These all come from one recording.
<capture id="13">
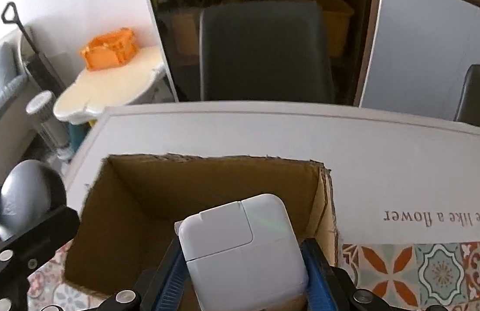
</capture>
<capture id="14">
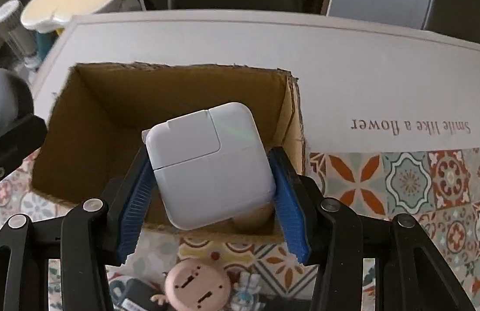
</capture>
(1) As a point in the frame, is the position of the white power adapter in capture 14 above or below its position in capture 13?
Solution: above
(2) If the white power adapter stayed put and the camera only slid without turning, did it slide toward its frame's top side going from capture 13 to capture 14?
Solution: no
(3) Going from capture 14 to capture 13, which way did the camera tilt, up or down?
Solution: up
